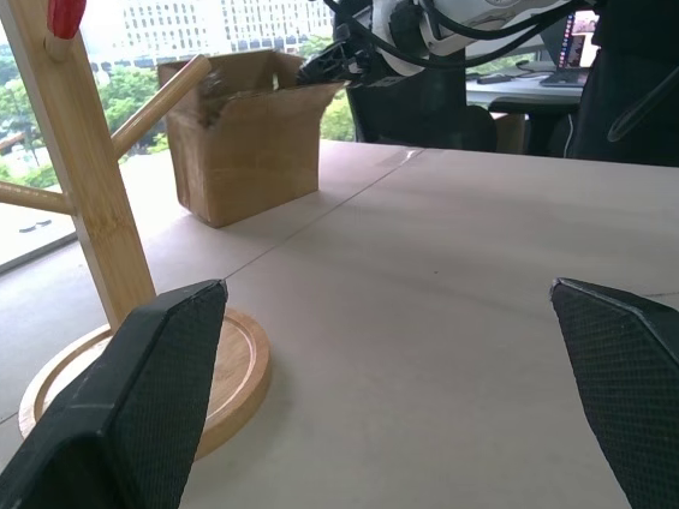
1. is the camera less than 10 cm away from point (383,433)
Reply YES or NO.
NO
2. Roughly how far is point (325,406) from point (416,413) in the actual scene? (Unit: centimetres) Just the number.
4.4
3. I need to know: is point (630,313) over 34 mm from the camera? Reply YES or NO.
YES
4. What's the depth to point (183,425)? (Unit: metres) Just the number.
0.075
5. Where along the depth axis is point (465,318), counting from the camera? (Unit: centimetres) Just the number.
28.5
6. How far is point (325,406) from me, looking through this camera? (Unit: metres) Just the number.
0.228
